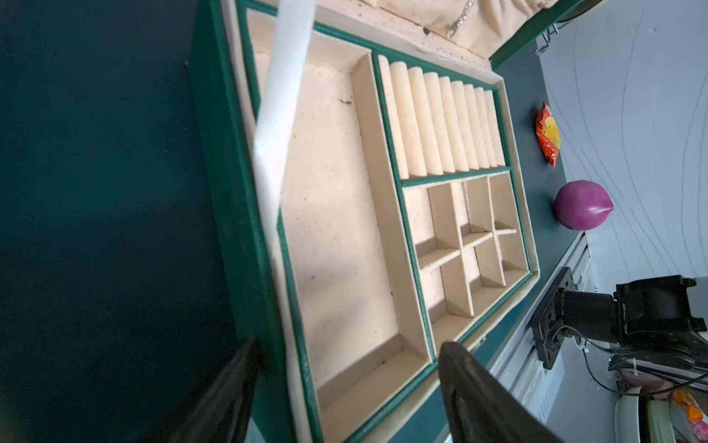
depth at the surface at column 352, row 190: 127 mm
the surface at column 133, row 390 z-depth: 97 mm
lens-to-surface at column 145, row 384 distance: 99 mm
distance from the surface at column 92, row 187 to the surface at column 130, row 386: 74 mm
